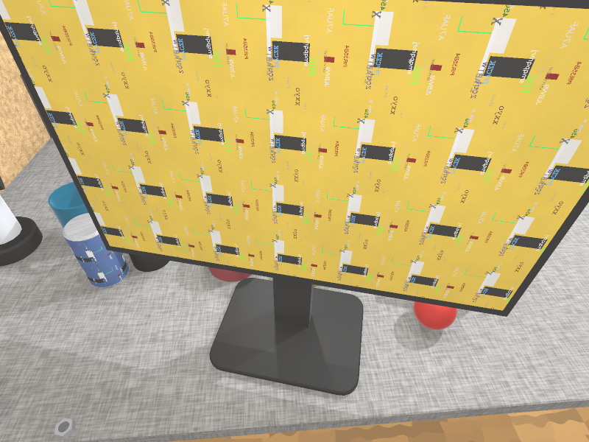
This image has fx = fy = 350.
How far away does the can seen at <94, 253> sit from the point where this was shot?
22.2 inches
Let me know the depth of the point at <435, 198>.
13.6 inches
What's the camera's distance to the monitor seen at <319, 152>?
13.3 inches
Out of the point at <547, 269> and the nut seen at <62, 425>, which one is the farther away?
the point at <547, 269>
